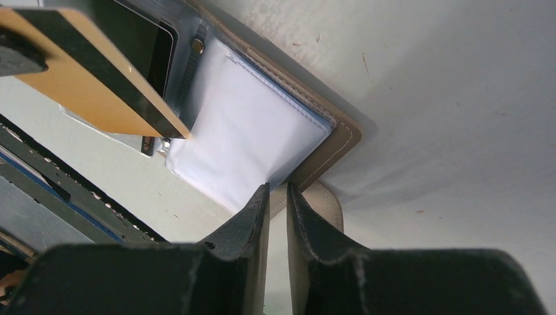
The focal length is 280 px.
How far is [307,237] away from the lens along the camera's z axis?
80 mm

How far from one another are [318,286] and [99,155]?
23.0 centimetres

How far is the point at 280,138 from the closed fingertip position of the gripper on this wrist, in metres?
0.03

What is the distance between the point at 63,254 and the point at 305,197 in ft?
0.41

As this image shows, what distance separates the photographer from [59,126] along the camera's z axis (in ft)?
0.71

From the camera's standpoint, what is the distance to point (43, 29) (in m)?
0.08

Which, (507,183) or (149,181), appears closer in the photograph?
(507,183)

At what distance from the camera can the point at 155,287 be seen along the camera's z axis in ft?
0.10

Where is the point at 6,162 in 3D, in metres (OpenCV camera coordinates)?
(-0.288, 0.005, 0.294)

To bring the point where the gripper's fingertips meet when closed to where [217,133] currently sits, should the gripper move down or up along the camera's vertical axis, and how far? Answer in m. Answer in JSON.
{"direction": "up", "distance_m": 0.029}

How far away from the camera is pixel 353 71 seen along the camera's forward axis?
10.6 centimetres

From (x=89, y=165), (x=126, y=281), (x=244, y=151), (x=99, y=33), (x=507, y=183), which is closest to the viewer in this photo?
(x=126, y=281)

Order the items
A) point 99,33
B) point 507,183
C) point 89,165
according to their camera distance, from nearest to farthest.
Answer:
point 99,33, point 507,183, point 89,165

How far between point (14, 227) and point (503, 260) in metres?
0.66

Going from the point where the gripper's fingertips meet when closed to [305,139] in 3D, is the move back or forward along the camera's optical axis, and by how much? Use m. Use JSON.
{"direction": "back", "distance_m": 0.025}

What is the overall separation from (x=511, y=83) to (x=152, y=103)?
130mm

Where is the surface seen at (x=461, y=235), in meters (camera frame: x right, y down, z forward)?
(0.087, 0.038, 0.135)

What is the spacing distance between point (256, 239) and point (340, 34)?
7.5 centimetres

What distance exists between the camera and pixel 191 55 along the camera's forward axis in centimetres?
12.1

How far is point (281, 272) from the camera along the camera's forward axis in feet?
0.74

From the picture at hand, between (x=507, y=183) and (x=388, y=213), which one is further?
(x=388, y=213)

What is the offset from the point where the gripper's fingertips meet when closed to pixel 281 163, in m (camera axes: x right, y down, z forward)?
(0.002, -0.014, -0.012)

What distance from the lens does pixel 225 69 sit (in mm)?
119

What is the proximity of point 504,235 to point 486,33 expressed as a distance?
0.09 metres

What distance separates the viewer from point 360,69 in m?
0.10

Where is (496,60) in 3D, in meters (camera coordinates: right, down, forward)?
(0.067, -0.030, 0.087)

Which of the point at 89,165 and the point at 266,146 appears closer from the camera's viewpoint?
the point at 266,146
